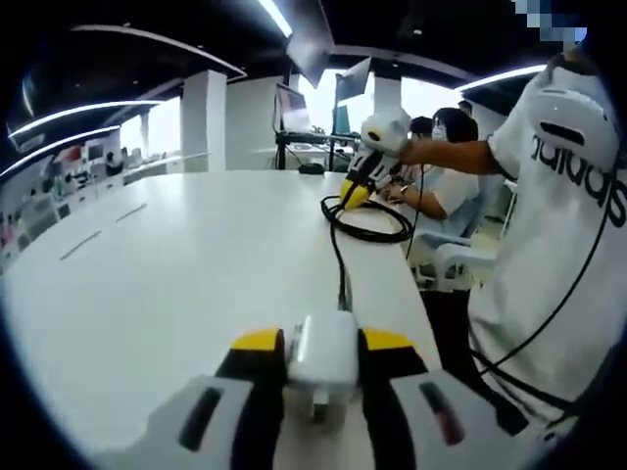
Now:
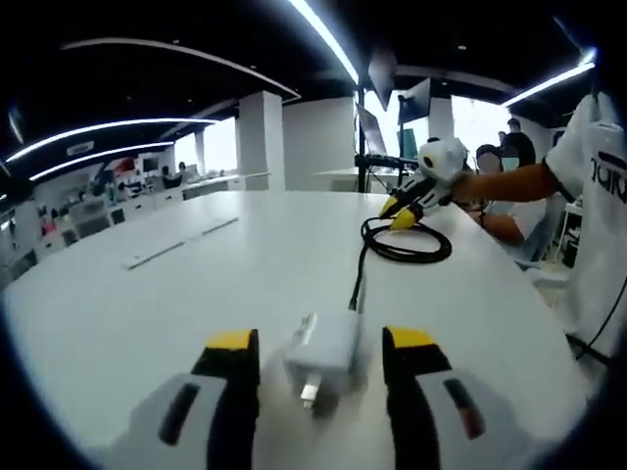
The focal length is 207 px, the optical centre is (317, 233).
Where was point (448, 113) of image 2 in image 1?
[396, 93]
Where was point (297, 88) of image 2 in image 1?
[243, 66]
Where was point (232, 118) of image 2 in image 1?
[177, 99]
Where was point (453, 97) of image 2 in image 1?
[403, 79]
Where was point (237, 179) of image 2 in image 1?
[176, 161]
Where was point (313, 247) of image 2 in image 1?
[188, 225]
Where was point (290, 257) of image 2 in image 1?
[165, 235]
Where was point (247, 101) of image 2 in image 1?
[192, 80]
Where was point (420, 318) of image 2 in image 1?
[230, 290]
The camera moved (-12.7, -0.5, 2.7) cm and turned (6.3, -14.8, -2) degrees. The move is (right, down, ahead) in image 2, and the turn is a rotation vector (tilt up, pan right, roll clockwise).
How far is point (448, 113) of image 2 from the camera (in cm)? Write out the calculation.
In image 1: (396, 93)
Lens distortion: too large to triangulate
Depth ≈ 330.1 cm
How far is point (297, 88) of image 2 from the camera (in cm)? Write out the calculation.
In image 1: (243, 66)
Lens distortion: too large to triangulate
Depth ≈ 381.2 cm
